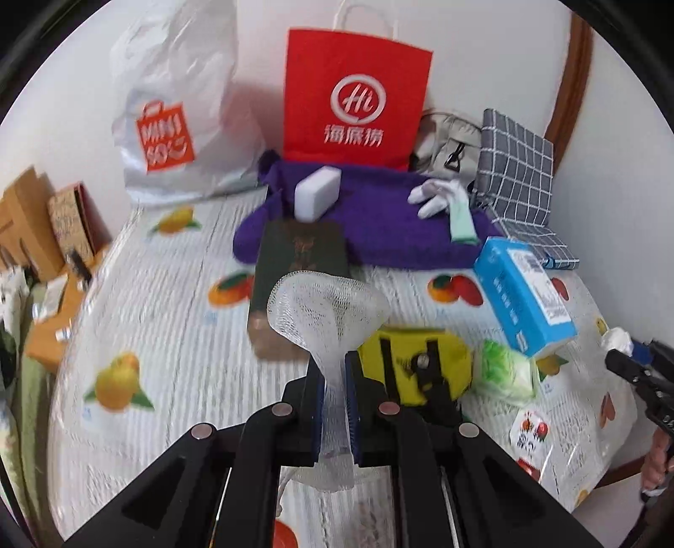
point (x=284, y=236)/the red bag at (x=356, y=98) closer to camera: Point (x=284, y=236)
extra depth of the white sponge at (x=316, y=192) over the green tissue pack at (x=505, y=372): 10.7 centimetres
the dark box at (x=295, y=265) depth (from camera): 20.6 centimetres
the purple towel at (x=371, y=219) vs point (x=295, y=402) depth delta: 27.5 centimetres
